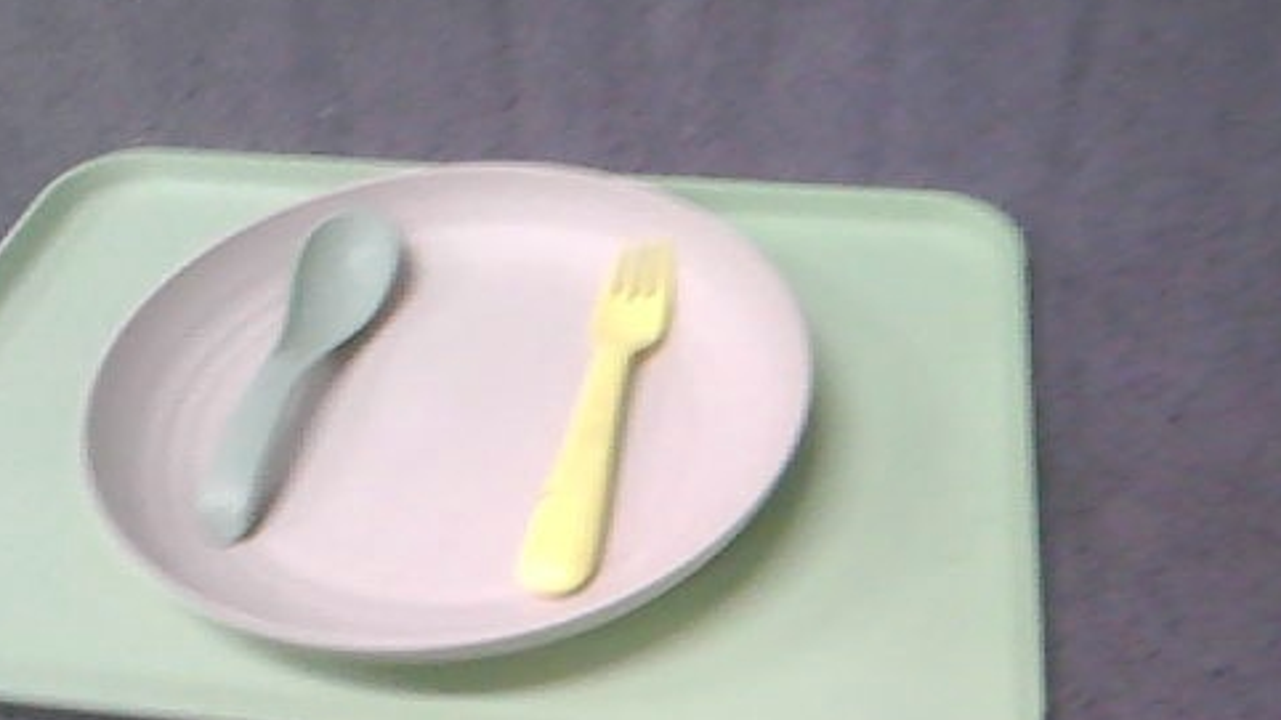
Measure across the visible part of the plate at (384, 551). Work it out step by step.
Actual size ≈ 22.0 cm
Opposite edges: (89, 411), (806, 411)
Size in the image = 806 − 89 = 717 px
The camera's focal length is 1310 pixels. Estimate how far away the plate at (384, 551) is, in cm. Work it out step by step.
Distance from the camera = focal length × actual size ÷ size in the image = 1310 × 22.0 ÷ 717 = 40.2 cm
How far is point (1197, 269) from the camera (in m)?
0.468
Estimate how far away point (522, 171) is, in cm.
47.4
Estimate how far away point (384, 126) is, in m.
0.556
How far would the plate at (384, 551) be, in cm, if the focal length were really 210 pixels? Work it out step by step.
Distance from the camera = focal length × actual size ÷ size in the image = 210 × 22.0 ÷ 717 = 6.4 cm
